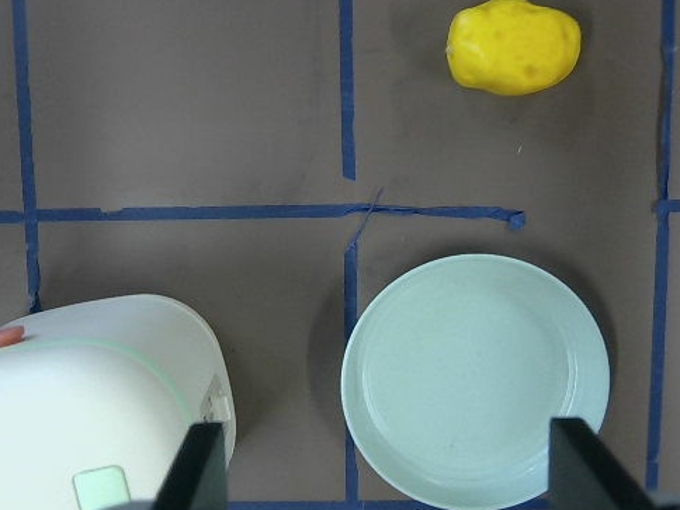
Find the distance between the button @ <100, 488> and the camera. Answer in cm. ~32.4cm
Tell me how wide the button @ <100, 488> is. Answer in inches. ~1.0in
